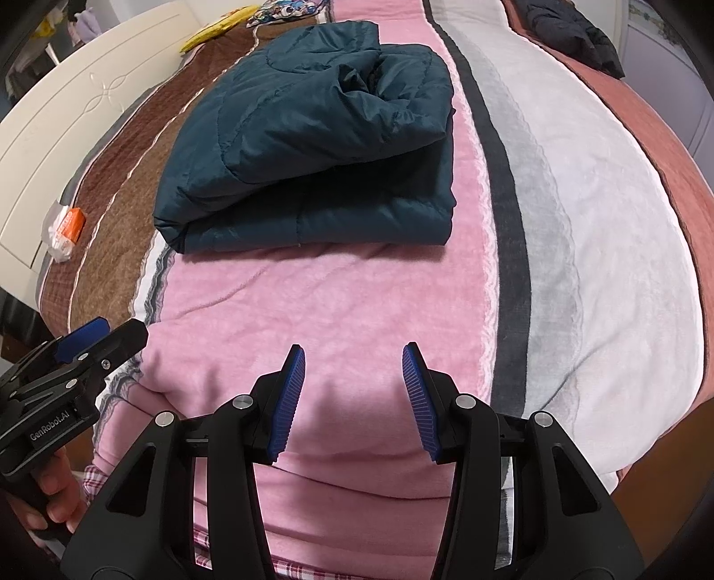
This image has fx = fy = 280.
point (511, 362) distance to camera (centimetres) = 17
point (344, 519) distance to camera (centimetres) = 15
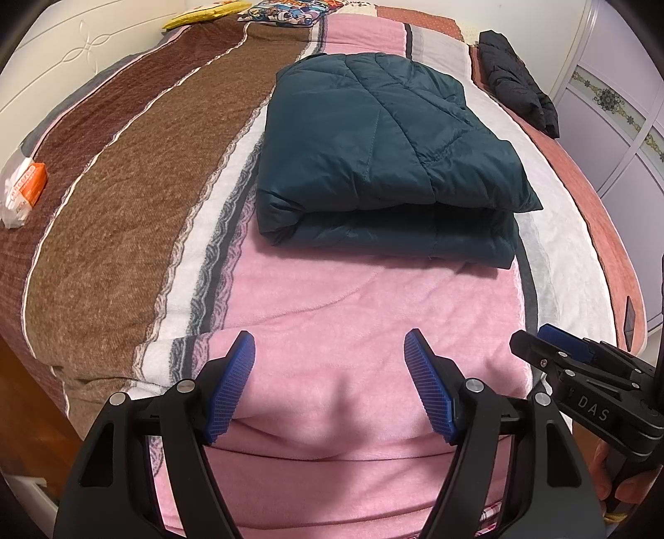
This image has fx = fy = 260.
point (137, 159) distance to camera (centimetres) = 28
point (313, 478) distance to camera (centimetres) = 17
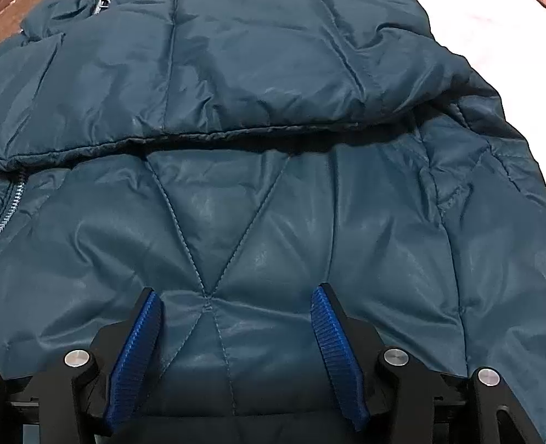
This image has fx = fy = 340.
point (214, 46) distance to camera (centimetres) = 15
point (478, 65) distance to camera (centimetres) = 19
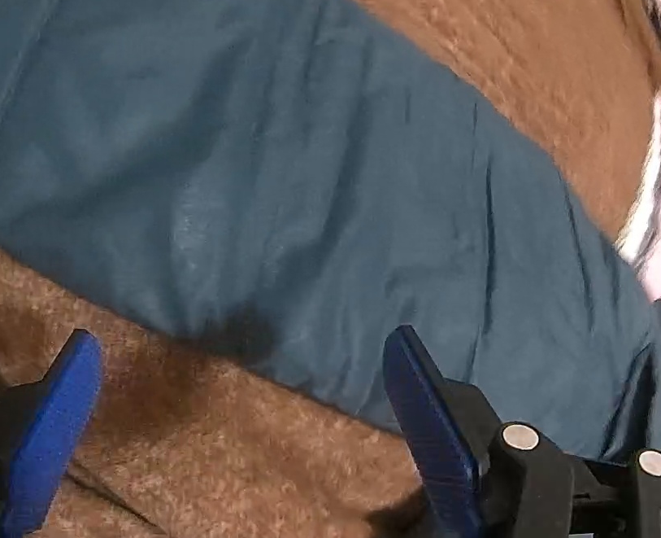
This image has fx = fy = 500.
point (150, 135) distance to camera (centimetres) = 14
point (480, 220) distance to camera (centimetres) = 22
